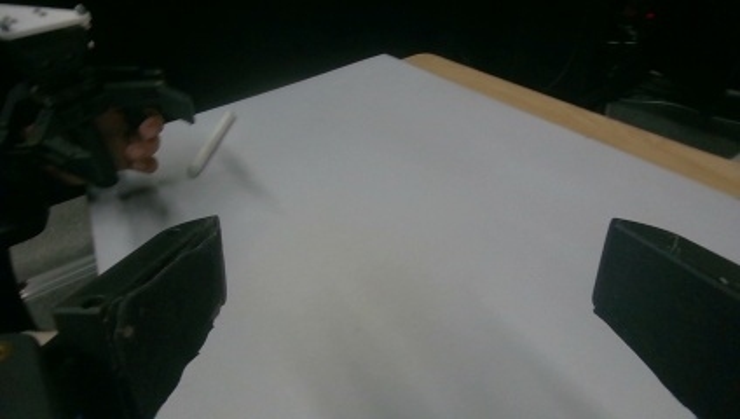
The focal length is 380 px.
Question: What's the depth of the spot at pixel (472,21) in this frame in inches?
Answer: 63.2 in or so.

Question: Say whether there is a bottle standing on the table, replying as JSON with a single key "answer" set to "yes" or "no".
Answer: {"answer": "no"}

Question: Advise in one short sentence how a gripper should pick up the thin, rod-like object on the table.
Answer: Close the jaws gently across its narrow width near the middle so that it doesn't roll or slip.

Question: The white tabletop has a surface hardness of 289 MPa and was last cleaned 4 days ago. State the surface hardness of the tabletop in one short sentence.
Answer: The tabletop's surface hardness is 289 MPa.

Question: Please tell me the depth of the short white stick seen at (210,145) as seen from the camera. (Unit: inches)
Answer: About 18.7 in from the camera.

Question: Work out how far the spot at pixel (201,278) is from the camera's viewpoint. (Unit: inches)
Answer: Depth: 3.1 in.

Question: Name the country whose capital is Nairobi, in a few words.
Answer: Kenya

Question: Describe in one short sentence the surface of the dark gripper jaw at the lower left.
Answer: It looks matte and worn, with small pale scuffs and specks.

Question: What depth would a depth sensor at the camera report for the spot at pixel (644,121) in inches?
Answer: 63.7 in.

